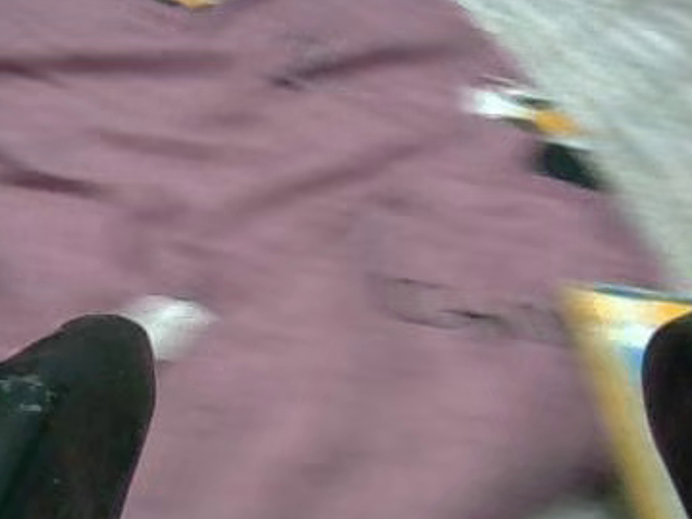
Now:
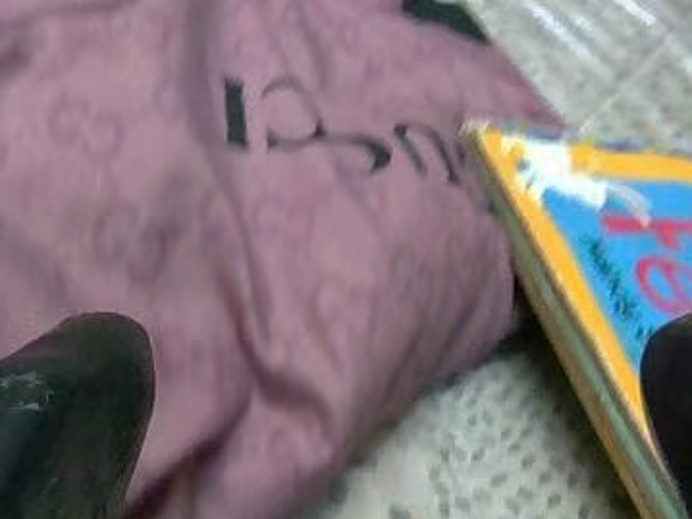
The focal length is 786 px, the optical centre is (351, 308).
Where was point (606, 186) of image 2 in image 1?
out of view
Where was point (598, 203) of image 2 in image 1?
out of view
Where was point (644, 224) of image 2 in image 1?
out of view
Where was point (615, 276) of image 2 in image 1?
out of view
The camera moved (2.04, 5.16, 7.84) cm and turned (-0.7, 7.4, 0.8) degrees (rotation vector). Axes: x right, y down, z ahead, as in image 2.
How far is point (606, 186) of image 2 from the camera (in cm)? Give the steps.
Same point in image 1: out of view, so can't triangulate
Depth by eye ≈ 23.4 cm
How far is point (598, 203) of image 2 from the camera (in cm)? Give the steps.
Same point in image 1: out of view, so can't triangulate
Depth by eye ≈ 22.5 cm
